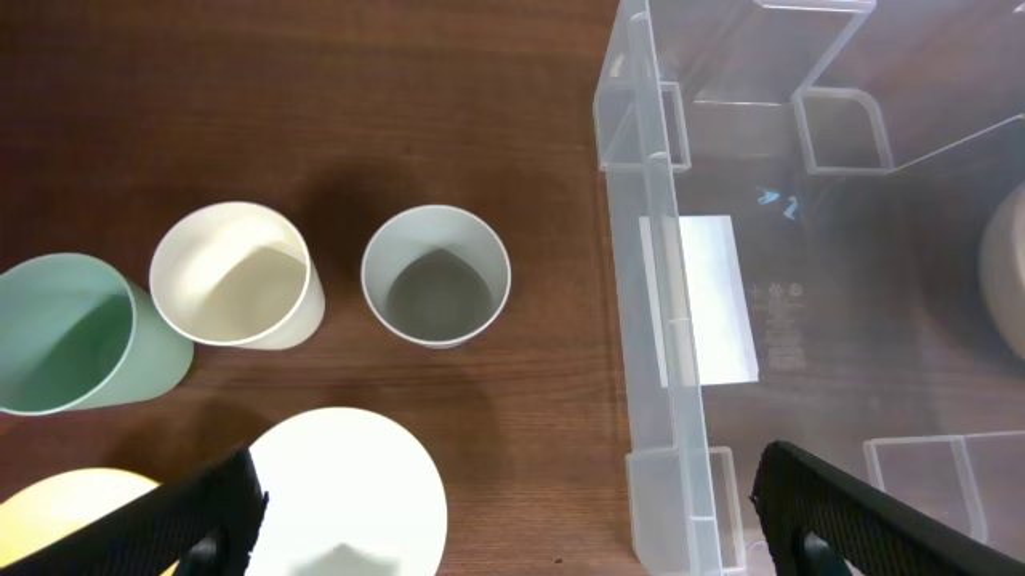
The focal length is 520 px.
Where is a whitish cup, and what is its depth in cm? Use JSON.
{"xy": [236, 290], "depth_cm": 32.5}
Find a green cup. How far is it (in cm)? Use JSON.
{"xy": [93, 354], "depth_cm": 31.1}
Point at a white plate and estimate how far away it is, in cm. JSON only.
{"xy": [357, 514], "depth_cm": 31.0}
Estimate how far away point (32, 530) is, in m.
0.27
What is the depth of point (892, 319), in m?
0.39
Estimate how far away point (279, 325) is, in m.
0.26
